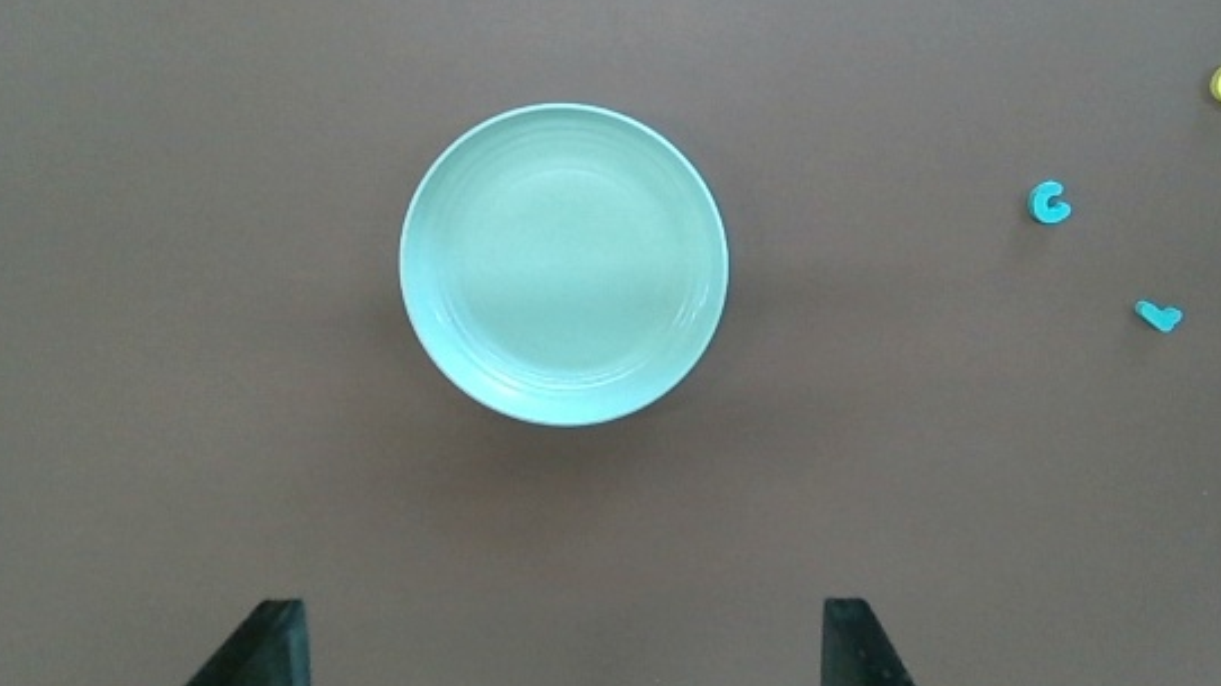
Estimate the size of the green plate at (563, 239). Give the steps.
Real size ≈ 19.6 cm
Opposite edges: (401, 264), (727, 264)
Size in the image = 727 − 401 = 326 px
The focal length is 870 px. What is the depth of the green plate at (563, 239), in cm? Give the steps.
Depth = focal length × real size / size in the image = 870 × 19.6 / 326 = 52.3 cm
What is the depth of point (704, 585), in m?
0.59
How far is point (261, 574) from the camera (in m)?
0.59
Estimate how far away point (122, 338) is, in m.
0.56
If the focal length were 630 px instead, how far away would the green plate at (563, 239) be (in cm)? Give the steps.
Depth = focal length × real size / size in the image = 630 × 19.6 / 326 = 37.9 cm
